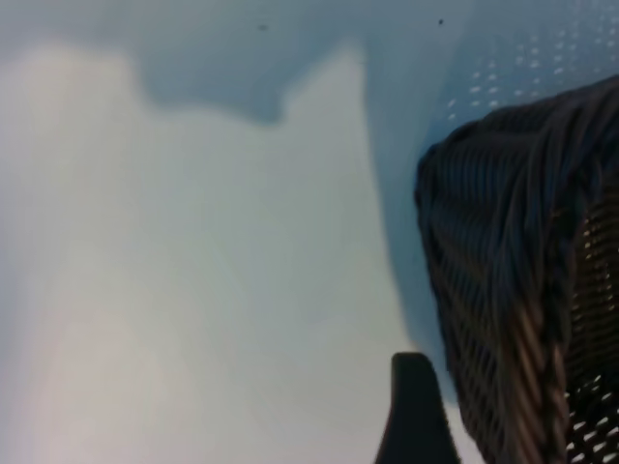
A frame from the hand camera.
Operator: Has the spot at <243, 362> got more than 50 centimeters of space between it and the camera? (Y/N)
Robot: N.
Operator: Where along the depth axis is the spot at <161, 412>, counting from the camera? [centimeters]
Robot: 21.6
Operator: How far away does the spot at <252, 302> sit from the point where this was shot? [centimeters]
Robot: 21.7
Operator: Estimate the real-world distance between the spot at <290, 177> and the spot at <10, 135>. [centimeters]
Robot: 10.2
Operator: How far does the spot at <10, 135> lie from the point of view of this shot? [centimeters]
Robot: 17.5
